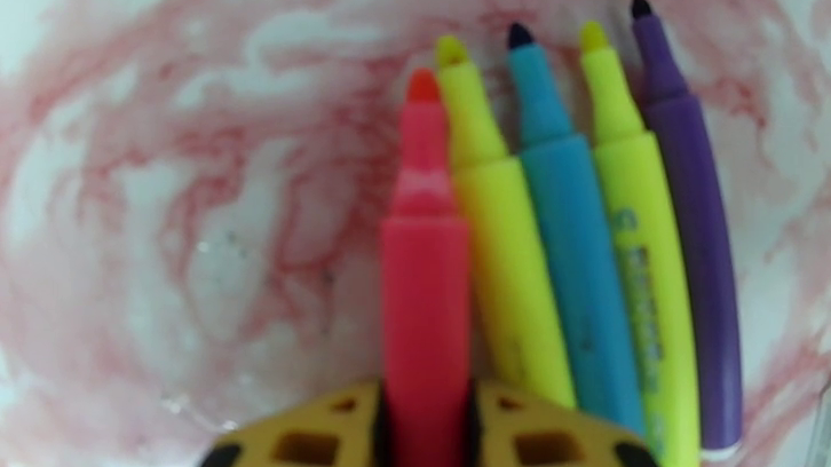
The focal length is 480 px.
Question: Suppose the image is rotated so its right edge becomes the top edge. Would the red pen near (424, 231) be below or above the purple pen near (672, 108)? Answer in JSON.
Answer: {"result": "below"}

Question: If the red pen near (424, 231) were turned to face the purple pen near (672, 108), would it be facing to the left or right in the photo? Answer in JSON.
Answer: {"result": "right"}

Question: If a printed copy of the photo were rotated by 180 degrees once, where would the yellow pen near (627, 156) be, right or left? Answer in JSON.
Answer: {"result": "left"}

